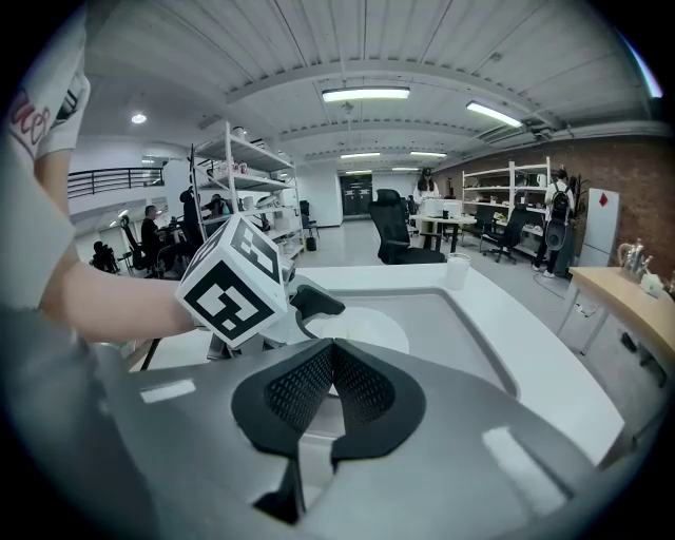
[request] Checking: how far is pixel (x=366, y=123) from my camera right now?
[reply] Around 2.68 meters
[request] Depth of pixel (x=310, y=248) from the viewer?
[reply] Around 3.51 meters
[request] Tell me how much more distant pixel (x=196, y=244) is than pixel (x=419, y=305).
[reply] Around 1.17 meters
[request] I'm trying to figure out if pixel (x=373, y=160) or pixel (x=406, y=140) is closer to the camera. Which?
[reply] Pixel (x=406, y=140)
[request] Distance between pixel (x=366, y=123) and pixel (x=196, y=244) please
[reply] Around 3.76 meters
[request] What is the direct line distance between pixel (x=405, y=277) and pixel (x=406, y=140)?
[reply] Around 4.96 meters
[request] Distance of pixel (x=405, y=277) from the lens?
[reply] Around 0.40 meters
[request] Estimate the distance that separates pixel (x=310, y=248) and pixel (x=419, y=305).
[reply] Around 3.37 meters
